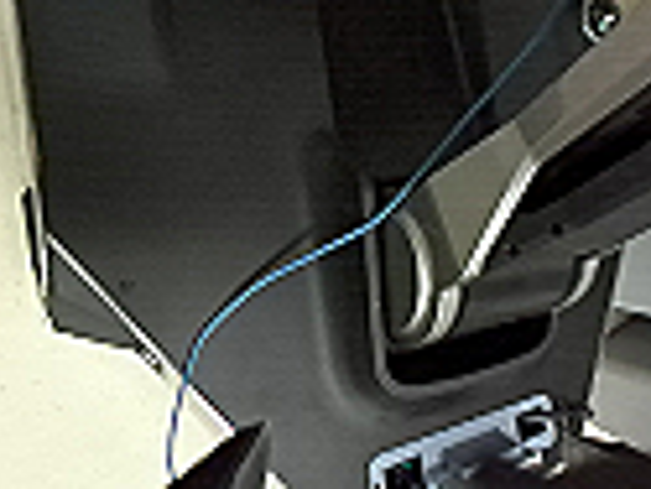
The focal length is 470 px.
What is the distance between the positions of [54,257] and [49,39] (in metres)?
0.152

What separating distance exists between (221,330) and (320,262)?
0.295ft

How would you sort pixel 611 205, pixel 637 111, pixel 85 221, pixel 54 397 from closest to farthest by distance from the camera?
pixel 637 111 < pixel 611 205 < pixel 85 221 < pixel 54 397

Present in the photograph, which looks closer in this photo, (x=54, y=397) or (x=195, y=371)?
(x=195, y=371)

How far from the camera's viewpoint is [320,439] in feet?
1.233

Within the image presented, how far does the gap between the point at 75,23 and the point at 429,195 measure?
0.278 metres

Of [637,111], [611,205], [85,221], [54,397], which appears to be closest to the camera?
[637,111]

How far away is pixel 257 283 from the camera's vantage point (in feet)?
1.149

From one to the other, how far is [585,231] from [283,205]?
8.39 inches

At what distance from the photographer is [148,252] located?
0.339 meters

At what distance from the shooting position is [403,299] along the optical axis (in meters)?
0.347

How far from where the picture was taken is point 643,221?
11.02 inches

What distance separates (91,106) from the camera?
0.338 meters

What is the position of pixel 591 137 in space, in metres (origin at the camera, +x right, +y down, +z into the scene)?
(0.130, -0.052, 0.227)

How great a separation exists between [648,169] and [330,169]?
22.6 centimetres

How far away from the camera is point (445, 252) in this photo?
1.067 ft

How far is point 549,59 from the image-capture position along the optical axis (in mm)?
527

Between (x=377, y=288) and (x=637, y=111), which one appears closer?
(x=637, y=111)

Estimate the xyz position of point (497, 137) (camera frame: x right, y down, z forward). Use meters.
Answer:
(0.106, -0.066, 0.288)

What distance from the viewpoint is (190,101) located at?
0.359 m

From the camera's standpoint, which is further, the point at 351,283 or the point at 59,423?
the point at 59,423

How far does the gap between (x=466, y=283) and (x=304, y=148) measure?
16.4 cm

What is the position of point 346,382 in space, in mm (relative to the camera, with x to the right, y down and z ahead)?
(17, 112, 381)
